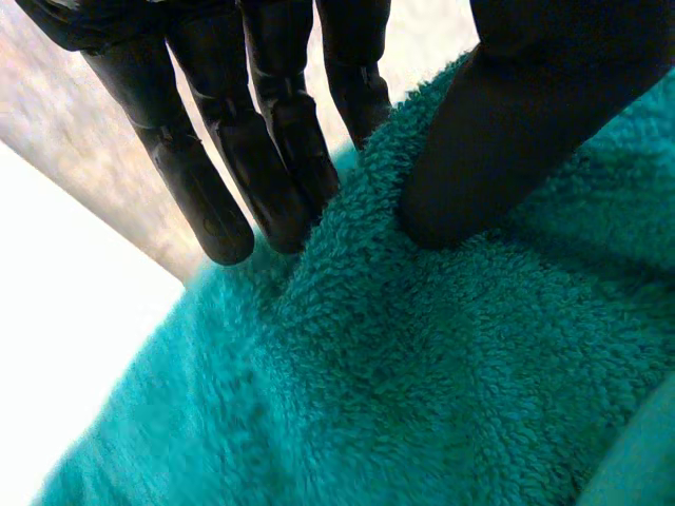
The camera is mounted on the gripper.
| closer: point (88, 159) or point (39, 279) | Point (39, 279). |
| camera range to point (93, 205) | 50.0cm. |
| point (13, 205) distance to camera | 40.9cm. |
| lens-to-point (51, 232) distance | 42.6cm. |
